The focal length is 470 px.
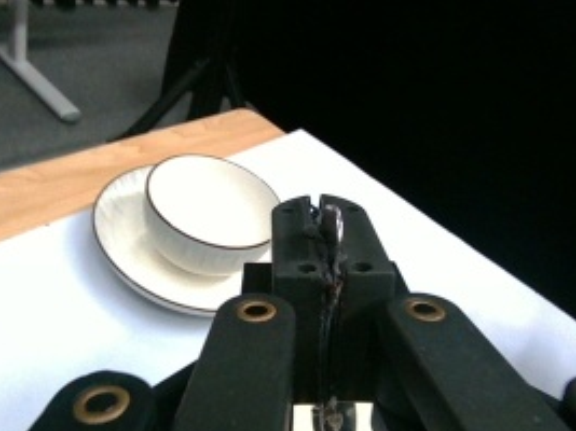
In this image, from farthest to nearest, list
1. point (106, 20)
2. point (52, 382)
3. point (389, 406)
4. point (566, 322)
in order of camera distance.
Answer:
point (106, 20) → point (566, 322) → point (52, 382) → point (389, 406)

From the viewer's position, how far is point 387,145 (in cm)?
127.0

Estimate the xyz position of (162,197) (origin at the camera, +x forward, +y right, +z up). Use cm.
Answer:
(38.5, -10.4, 1.5)

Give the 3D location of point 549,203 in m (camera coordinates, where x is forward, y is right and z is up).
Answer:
(1.033, 0.564, 0.025)

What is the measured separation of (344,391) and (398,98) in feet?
3.992

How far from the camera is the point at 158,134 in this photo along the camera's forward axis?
0.586 meters

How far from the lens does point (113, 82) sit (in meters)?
1.875

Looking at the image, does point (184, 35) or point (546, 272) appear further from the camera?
point (184, 35)

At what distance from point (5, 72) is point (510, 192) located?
1.703m

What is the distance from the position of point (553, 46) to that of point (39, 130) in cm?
144.4

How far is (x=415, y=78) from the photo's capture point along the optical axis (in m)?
1.186

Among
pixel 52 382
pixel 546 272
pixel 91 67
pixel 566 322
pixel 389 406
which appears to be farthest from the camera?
pixel 91 67

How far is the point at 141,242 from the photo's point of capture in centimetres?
39.7

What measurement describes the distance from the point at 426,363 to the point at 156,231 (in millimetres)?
308

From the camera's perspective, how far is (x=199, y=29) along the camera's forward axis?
152.1 centimetres

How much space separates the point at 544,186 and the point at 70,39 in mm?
1942

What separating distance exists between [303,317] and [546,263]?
1.131 m

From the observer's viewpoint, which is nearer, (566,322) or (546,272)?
(566,322)

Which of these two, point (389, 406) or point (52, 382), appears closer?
point (389, 406)

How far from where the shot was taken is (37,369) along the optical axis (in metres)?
0.294

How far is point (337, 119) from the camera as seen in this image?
136.3 cm

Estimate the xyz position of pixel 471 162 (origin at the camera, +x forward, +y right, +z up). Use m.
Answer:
(1.129, 0.434, 0.125)

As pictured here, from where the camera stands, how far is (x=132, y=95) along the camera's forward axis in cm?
185.3
